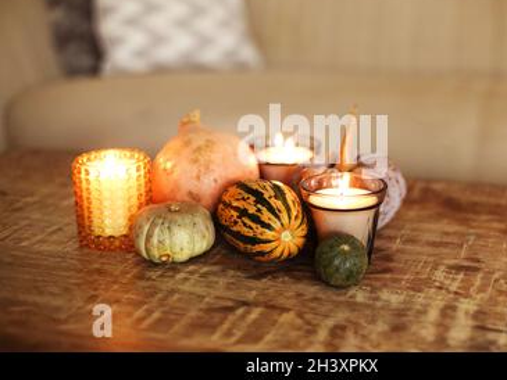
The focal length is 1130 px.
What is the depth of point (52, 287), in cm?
99.7
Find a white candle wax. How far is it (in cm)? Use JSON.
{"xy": [343, 211], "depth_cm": 101.7}
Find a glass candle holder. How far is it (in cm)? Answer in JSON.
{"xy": [110, 196], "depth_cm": 107.4}
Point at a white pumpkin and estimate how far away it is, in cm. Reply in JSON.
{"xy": [172, 232], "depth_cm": 102.2}
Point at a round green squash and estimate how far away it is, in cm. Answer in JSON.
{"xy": [263, 219], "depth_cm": 102.8}
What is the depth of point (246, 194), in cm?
104.7
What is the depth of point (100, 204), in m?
1.071
